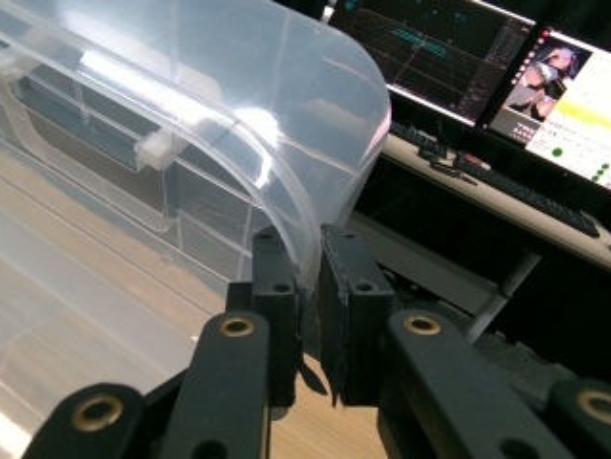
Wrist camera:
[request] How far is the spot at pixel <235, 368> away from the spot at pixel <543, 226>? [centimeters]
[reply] 118.0 centimeters.
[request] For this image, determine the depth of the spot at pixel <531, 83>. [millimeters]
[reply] 1381 millimeters.
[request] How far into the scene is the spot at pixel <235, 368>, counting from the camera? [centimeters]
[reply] 6.1 centimeters.
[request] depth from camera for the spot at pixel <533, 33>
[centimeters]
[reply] 134.5 centimeters.
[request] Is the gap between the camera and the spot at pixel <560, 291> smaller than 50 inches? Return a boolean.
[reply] False
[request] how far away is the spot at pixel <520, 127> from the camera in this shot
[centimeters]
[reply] 142.7 centimeters.
